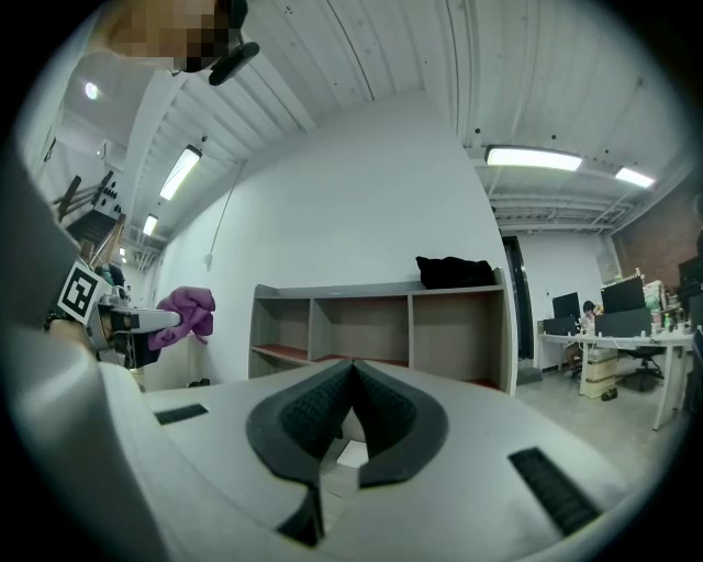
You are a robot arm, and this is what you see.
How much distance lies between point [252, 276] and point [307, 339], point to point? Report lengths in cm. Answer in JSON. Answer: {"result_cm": 56.8}
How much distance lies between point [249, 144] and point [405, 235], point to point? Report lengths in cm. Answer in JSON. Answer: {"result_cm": 216.6}
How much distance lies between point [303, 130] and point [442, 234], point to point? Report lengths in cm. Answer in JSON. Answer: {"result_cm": 165.0}
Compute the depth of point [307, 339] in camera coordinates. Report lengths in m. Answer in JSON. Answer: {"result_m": 0.664}
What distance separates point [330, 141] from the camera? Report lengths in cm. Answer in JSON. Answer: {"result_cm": 102.0}
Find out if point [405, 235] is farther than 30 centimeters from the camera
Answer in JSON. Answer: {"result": true}
